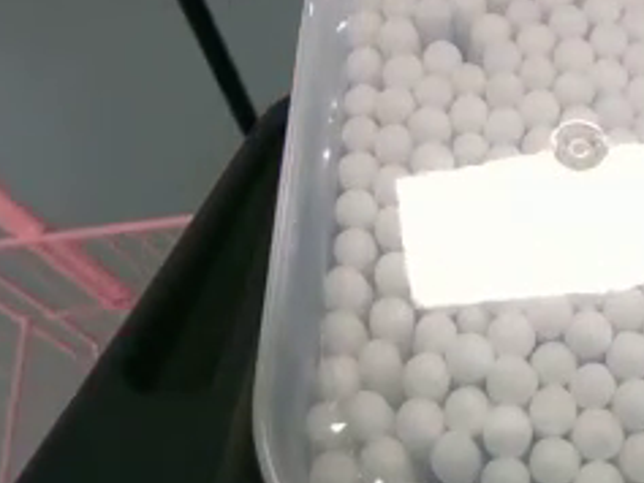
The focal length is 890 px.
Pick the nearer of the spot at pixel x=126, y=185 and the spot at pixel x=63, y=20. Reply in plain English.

The spot at pixel x=126, y=185, by the look of it.

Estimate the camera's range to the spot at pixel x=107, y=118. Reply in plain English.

Its depth is about 1.93m.

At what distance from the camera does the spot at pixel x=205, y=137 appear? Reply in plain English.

I'd say 1.84m.

